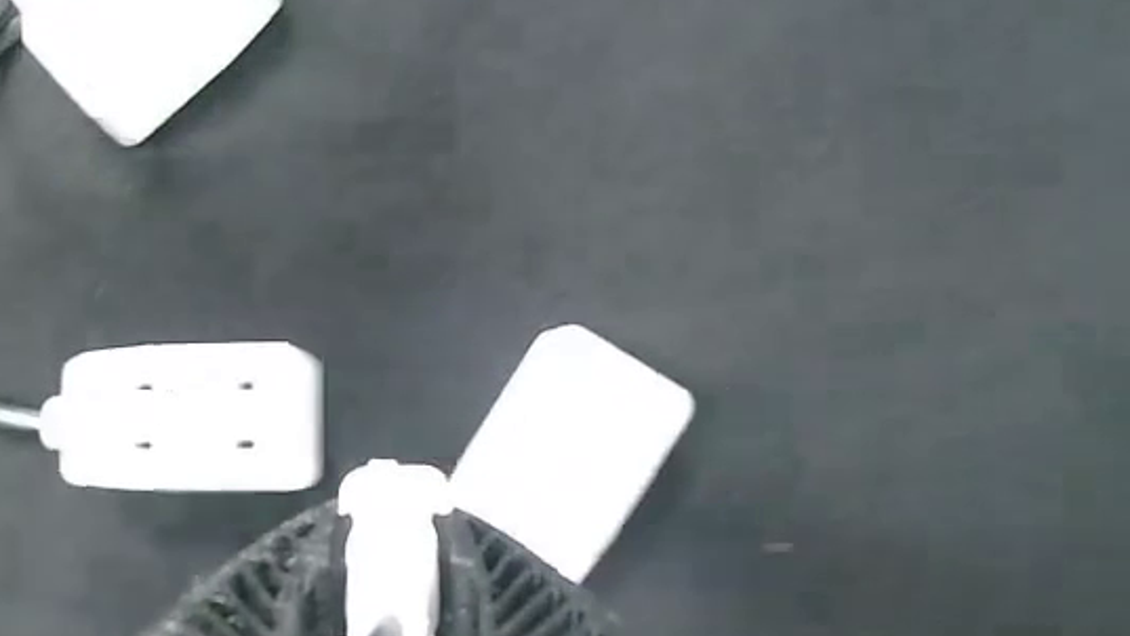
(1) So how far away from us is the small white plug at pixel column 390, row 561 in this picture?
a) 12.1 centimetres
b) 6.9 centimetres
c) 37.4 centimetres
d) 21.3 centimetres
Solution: a
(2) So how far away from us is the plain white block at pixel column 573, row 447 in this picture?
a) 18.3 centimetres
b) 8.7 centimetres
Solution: a
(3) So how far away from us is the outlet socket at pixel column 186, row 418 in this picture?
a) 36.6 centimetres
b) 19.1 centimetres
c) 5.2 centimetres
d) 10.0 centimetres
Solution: b
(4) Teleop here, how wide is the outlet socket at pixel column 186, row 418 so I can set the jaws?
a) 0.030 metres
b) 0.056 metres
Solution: a
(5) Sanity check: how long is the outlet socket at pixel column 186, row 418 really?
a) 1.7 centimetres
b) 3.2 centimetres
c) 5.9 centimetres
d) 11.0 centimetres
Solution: c
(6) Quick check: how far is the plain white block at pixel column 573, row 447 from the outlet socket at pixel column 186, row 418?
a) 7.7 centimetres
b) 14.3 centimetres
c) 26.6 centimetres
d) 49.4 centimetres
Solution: a
